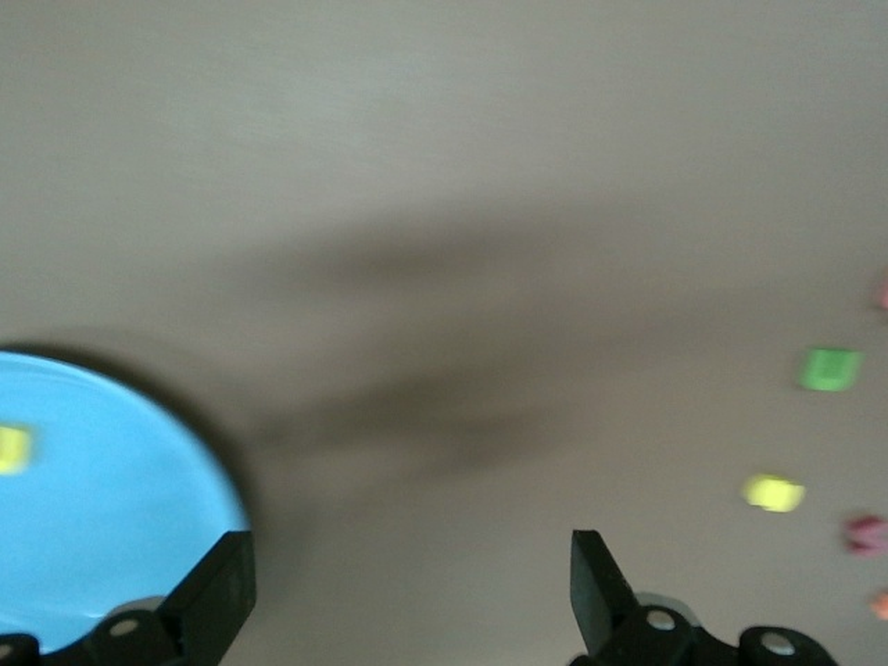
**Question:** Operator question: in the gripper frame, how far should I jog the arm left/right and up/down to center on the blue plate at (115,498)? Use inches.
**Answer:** Left: 6.2 inches, then down: 1.1 inches.

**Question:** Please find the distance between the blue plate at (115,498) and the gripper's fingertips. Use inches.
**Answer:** 7.5 inches.

